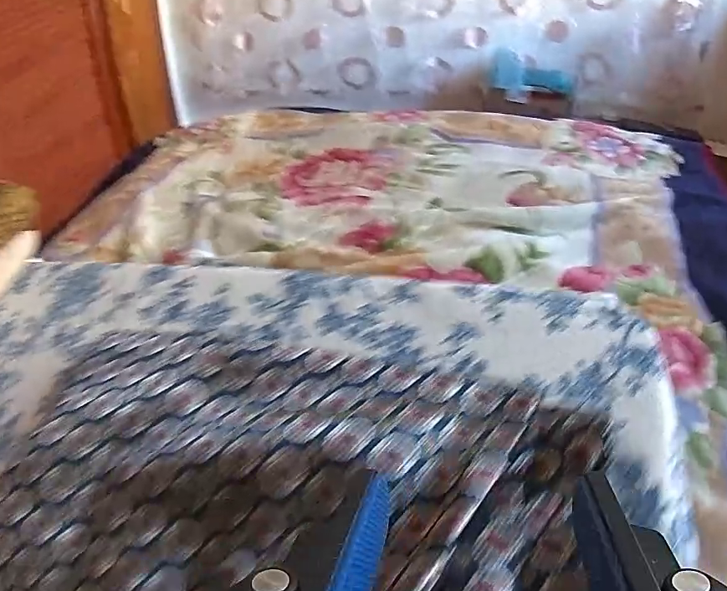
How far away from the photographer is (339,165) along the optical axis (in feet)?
3.69

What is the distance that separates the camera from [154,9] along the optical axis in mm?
1918

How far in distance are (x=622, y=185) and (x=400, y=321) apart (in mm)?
842

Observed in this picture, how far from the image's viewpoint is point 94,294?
345mm

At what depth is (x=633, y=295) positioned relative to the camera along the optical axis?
654mm

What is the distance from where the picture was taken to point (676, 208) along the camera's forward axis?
838 millimetres

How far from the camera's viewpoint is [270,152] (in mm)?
1243

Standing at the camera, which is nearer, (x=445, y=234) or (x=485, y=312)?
(x=485, y=312)

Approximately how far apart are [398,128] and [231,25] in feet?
4.04

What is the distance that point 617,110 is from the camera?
1.68m

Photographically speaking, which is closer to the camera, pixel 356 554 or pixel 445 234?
pixel 356 554

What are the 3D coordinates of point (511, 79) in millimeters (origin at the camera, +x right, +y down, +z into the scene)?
(480, -772, 1676)

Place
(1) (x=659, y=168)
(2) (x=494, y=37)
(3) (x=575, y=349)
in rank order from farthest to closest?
(2) (x=494, y=37) → (1) (x=659, y=168) → (3) (x=575, y=349)

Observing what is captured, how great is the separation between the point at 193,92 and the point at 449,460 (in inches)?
94.03

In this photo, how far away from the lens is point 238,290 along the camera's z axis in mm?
316

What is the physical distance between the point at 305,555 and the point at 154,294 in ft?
0.94

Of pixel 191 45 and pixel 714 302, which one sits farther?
pixel 191 45

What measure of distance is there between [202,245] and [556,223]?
2.037ft

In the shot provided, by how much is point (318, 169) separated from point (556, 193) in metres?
0.51

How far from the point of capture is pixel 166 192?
44.32 inches

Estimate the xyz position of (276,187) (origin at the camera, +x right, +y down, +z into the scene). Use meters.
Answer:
(-0.189, -0.228, 1.078)

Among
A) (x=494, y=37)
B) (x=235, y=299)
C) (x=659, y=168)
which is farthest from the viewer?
(x=494, y=37)

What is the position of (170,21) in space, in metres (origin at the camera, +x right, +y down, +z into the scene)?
(-0.928, -1.215, 1.979)
